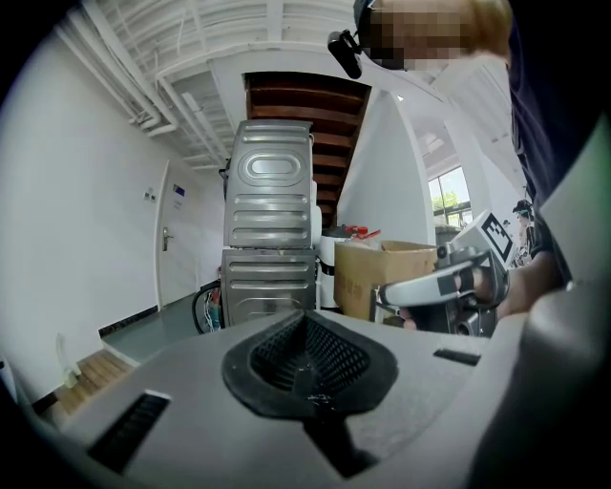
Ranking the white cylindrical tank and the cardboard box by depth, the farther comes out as the white cylindrical tank.
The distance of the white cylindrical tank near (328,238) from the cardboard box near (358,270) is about 71.2 centimetres.
